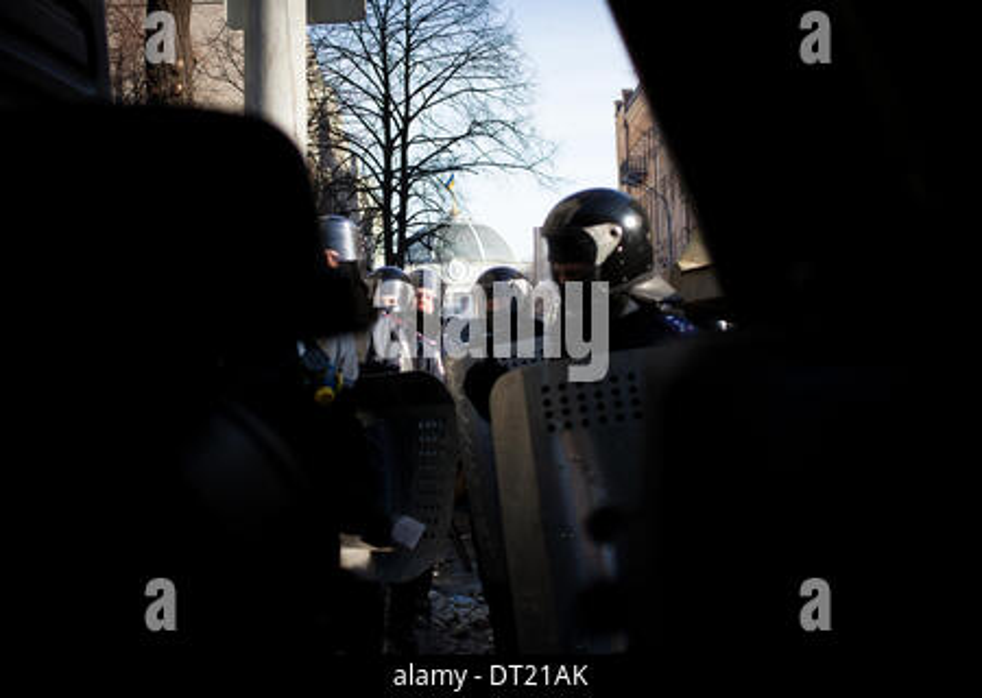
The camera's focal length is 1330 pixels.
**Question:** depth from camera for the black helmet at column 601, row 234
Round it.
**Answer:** Approximately 3.3m.

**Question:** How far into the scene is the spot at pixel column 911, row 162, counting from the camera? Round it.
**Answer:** Approximately 1.8m.

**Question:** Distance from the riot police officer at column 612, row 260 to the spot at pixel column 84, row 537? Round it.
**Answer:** Approximately 1.8m.

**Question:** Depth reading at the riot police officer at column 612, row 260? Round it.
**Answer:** Approximately 3.3m.

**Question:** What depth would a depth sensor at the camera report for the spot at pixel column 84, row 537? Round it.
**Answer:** Approximately 1.9m.

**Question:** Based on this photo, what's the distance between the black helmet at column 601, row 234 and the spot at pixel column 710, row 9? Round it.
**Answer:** Approximately 1.5m.

